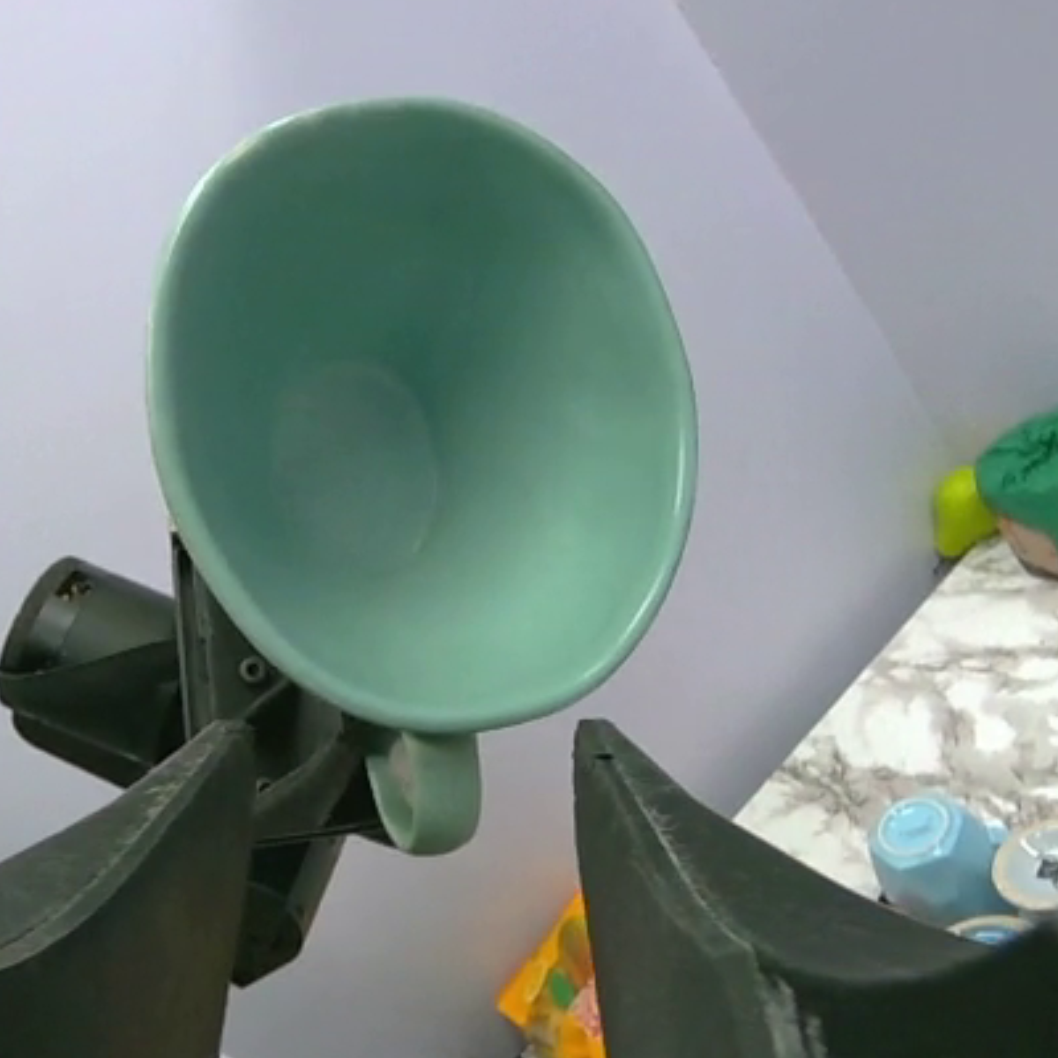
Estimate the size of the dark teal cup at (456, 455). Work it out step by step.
Actual span ≈ 9.2 cm
Endpoints: (236, 152), (612, 670)
Apparent span = √((612 − 236)² + (670 − 152)²) = 640 px
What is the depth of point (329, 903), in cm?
84.1
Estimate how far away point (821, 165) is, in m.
0.893
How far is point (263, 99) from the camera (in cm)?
74.3
